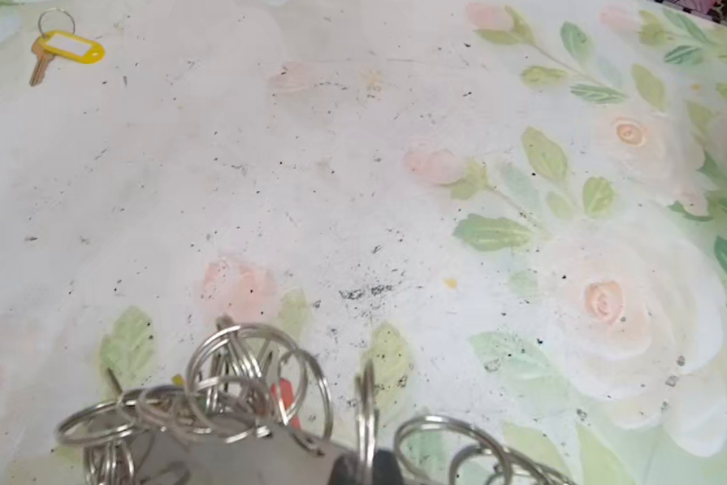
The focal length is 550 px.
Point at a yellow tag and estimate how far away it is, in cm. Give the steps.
Position in the image: (64, 43)
Opposite edges: (44, 38), (103, 56)
Size in pixels = √((103 - 44)² + (56 - 38)²) = 62 px
Real size ≈ 5.0 cm
Depth = focal length · real size / size in pixels = 550 · 5.0 / 62 = 44.4 cm
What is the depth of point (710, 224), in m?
0.386
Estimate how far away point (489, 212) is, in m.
0.372
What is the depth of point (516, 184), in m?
0.390
